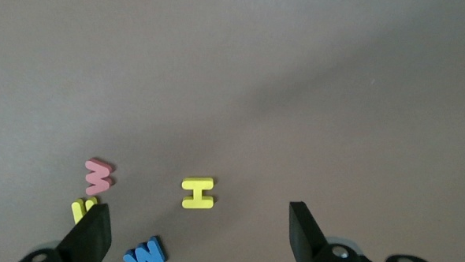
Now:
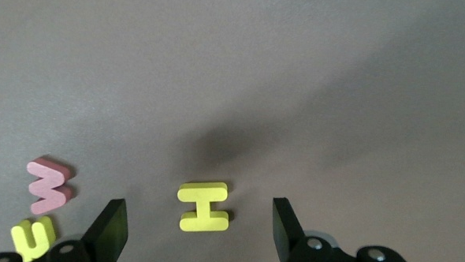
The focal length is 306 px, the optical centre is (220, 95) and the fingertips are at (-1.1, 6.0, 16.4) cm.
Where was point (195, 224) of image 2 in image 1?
[192, 203]
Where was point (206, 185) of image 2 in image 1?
[200, 179]
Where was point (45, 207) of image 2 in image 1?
[95, 190]
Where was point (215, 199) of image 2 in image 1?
[206, 188]
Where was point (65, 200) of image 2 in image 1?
[109, 186]
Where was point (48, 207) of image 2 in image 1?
[97, 190]
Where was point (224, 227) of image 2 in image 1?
[210, 206]
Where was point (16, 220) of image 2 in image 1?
[75, 198]
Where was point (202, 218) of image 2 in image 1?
[197, 200]
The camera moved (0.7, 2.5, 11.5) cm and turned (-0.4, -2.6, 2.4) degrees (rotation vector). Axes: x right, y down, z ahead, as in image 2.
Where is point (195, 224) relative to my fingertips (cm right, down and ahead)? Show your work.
Same point in image 1: (192, 203)
Lens distortion: small
Without the rotation = (192, 203) rotated by (0.4, 2.6, -2.4) degrees = (210, 201)
Parallax in y = 201 - 224 = -23 px
Pixels from centre = 201 - 95 = 106 px
Depth = (focal length × move down - pixels from centre × move ahead) / parallax = (306 × 2.5 - 106 × 11.5) / (-23) = (765 - 1219) / (-23) = -454 / (-23) = 19.7 cm
Right of the camera = (x - centre x) × depth / focal length = (195 - 220) × 19.7 / 306 = -1.6 cm
Down from the camera = (y - centre y) × depth / focal length = (224 - 95) × 19.7 / 306 = 8.3 cm
Offset = (right, down, depth) - fingertips = (-1.6, 8.3, 19.7) - (-1.1, 6.0, 16.4) = (-0.5, 2.3, 3.3) cm
Between the fingers? no
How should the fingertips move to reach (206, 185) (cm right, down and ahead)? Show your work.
Same point in image 1: (200, 179)
Lens distortion: small, but the parallax is too slight for a reliable depth
Depth ≈ 19.6 cm
Right of the camera = (x - centre x) × depth / focal length = (206 - 220) × 19.6 / 306 = -0.9 cm
Down from the camera = (y - centre y) × depth / focal length = (185 - 95) × 19.6 / 306 = 5.8 cm
Offset = (right, down, depth) - fingertips = (-0.9, 5.8, 19.6) - (-1.1, 6.0, 16.4) = (0.2, -0.2, 3.2) cm
Between the fingers? no
